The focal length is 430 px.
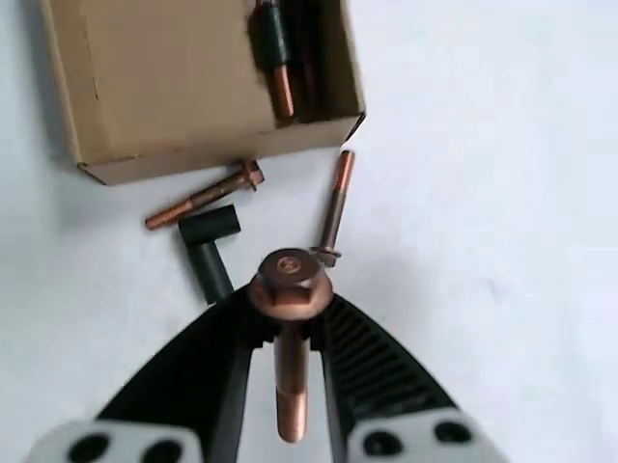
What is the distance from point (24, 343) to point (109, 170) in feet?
0.370

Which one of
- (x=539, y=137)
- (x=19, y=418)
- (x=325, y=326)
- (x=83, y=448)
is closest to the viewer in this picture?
(x=83, y=448)

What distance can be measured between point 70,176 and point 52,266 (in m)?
0.057

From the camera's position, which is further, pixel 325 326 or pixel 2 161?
pixel 2 161

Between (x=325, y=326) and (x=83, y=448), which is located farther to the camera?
(x=325, y=326)

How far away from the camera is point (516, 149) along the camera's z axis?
30.4 cm

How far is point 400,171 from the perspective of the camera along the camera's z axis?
293 millimetres

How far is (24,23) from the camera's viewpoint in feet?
0.921

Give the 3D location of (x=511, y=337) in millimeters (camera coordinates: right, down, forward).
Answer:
(134, 70, 289)

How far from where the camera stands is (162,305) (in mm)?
265

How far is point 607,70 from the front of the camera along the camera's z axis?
319 millimetres

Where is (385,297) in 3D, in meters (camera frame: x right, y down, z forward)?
(0.050, 0.043, 0.282)

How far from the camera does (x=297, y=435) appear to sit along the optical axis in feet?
0.494

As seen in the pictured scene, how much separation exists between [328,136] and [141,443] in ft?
0.727

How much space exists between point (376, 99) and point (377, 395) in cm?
24.5

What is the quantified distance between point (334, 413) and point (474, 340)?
0.228m

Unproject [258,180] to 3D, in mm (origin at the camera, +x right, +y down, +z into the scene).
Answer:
(-33, -32, 279)

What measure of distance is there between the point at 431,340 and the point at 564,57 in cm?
22.5

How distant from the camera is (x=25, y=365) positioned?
0.823 ft

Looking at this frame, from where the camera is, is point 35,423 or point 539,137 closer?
point 35,423

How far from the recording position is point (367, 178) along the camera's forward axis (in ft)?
0.951

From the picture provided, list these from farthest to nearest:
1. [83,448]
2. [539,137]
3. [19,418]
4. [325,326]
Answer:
[539,137] > [19,418] > [325,326] > [83,448]

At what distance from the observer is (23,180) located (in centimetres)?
26.8
